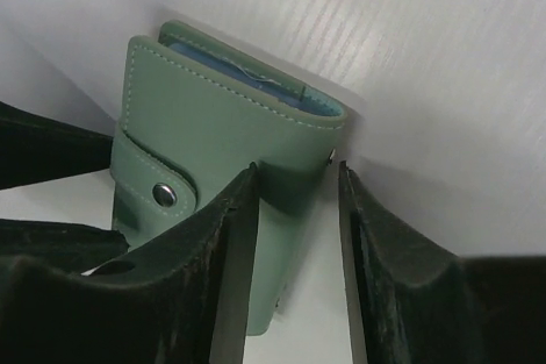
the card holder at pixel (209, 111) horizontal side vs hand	left
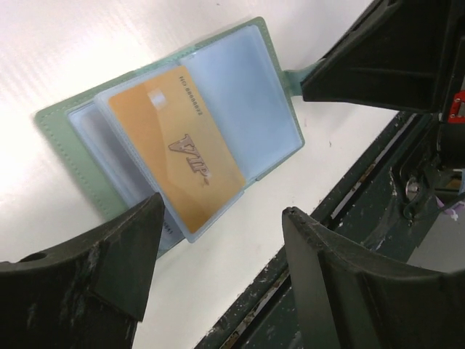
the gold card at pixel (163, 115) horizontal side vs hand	left
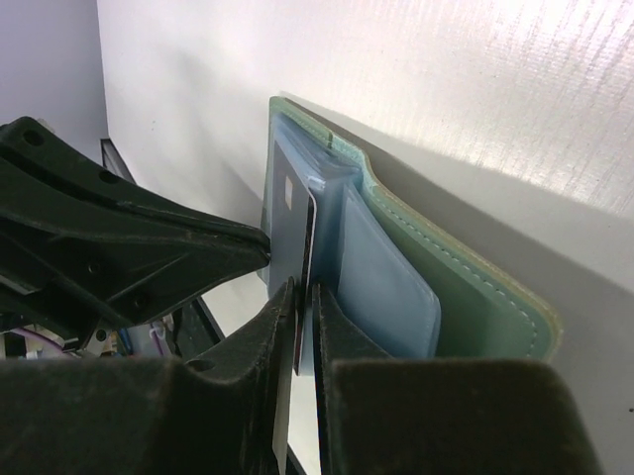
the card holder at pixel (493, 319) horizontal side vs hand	right
